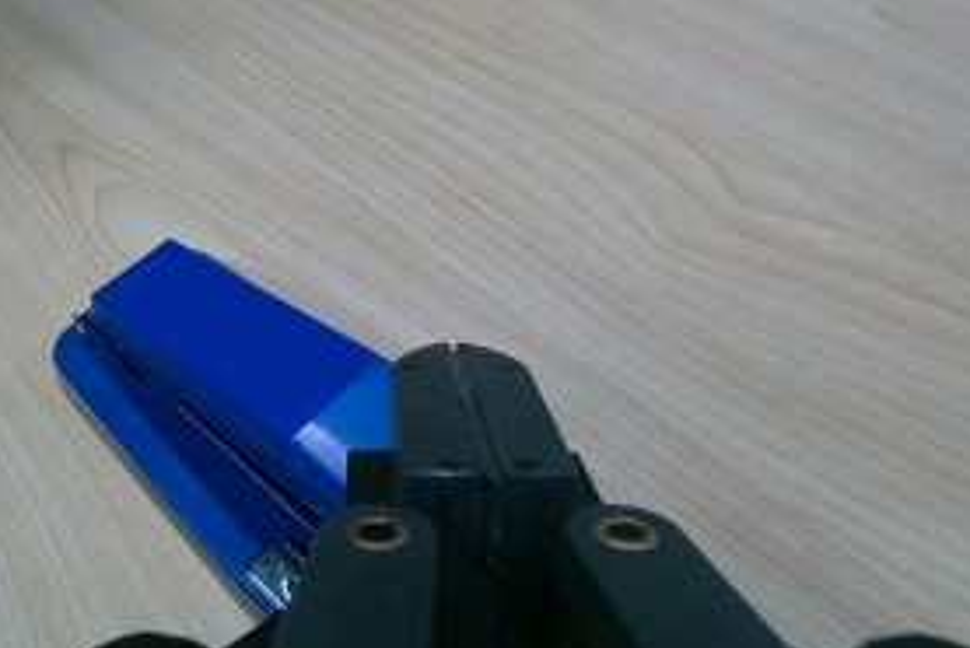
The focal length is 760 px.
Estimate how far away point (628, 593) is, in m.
0.062
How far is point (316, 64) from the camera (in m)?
0.268
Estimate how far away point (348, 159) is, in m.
0.235
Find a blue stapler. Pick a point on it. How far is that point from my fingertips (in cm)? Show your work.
Where the fingertips would meet: pixel (447, 404), depth ≈ 11.2 cm
Blue stapler: pixel (236, 394), depth ≈ 15.2 cm
Ahead = object depth - fingertip depth = 15.2 - 11.2 = 4.0 cm
Right of the fingertips ≈ -3.9 cm
Down from the fingertips ≈ 0.0 cm
Straight-line distance = √(ahead² + right² + down²) = √(4.0² + (-3.9)² + 0.0²) = 5.6 cm
